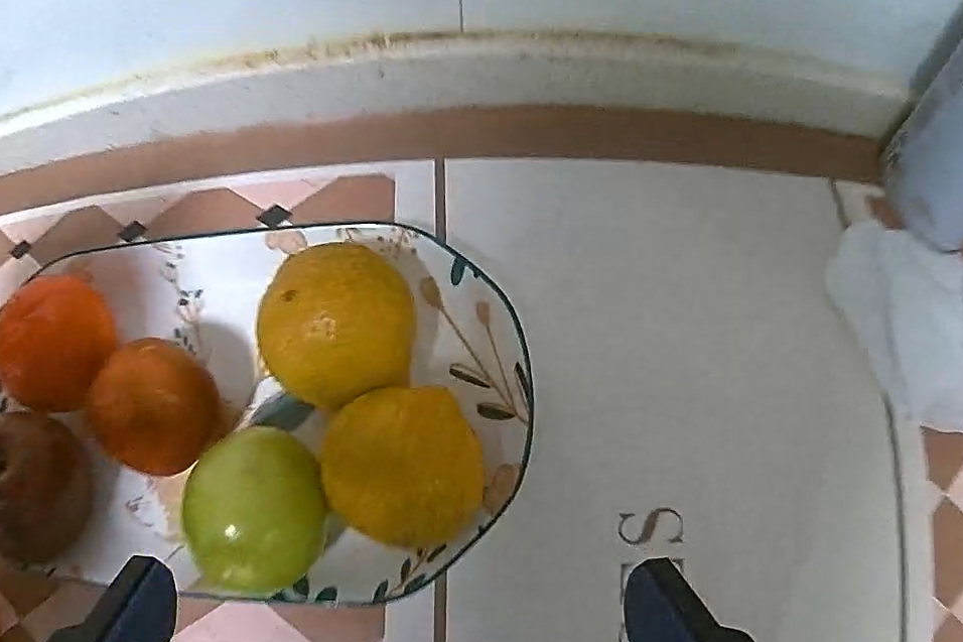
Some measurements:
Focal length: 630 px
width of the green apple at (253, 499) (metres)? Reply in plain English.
The estimated width of the green apple at (253, 499) is 0.050m.
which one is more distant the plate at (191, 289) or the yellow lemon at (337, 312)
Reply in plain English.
Given the plate at (191, 289) and the yellow lemon at (337, 312), the farther one from the lens is the plate.
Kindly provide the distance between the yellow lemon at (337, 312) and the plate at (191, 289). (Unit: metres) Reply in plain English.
A straight line from the yellow lemon at (337, 312) to the plate at (191, 289) would be 0.106m long.
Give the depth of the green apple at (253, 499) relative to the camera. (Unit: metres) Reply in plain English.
From the lens, the green apple at (253, 499) is about 0.200m away.
